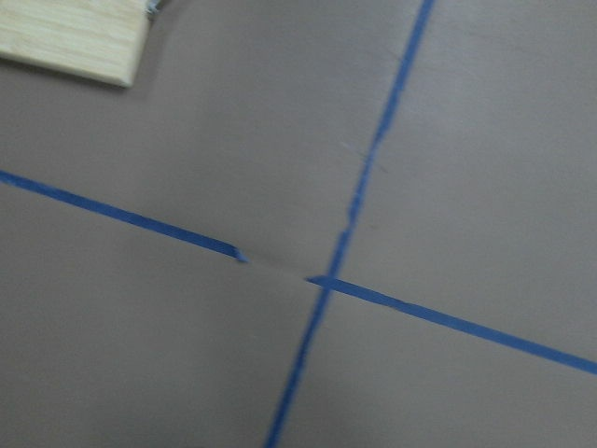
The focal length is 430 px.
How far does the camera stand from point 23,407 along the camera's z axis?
0.373 m

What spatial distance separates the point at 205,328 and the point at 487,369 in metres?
0.244

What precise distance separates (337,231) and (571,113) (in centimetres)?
22.7

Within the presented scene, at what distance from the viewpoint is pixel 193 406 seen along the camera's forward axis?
0.371 m

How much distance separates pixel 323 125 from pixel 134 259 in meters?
0.201

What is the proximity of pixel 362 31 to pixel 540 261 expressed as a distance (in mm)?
252

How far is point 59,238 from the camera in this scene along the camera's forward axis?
0.377m

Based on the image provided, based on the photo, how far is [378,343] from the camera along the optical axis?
0.370 metres

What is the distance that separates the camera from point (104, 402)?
14.66 inches

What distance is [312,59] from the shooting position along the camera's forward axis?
0.377 meters

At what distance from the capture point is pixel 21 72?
15.02 inches

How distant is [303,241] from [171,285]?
0.397 feet

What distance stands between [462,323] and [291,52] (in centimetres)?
27.7

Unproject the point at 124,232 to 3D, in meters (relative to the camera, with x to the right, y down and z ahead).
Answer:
(-0.153, 0.009, 0.376)

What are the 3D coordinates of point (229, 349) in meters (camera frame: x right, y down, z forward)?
(-0.061, 0.109, 0.372)

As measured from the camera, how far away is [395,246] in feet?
1.219

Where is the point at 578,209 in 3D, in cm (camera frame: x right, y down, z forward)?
(24.0, -1.1, 37.0)

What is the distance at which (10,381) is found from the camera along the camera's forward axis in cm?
37.4
